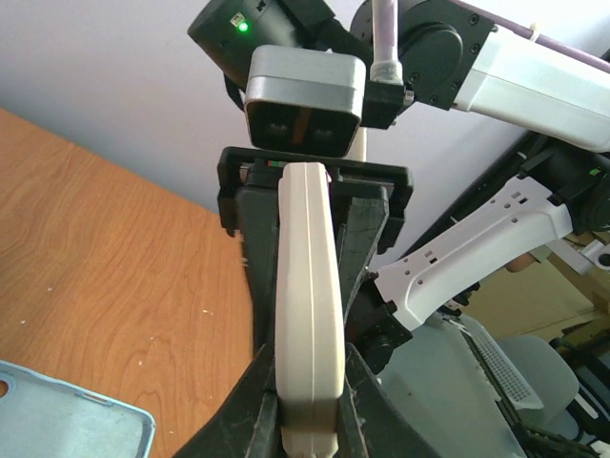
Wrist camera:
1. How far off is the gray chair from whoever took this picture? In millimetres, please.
1237
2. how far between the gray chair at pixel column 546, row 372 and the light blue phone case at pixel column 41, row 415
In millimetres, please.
1441
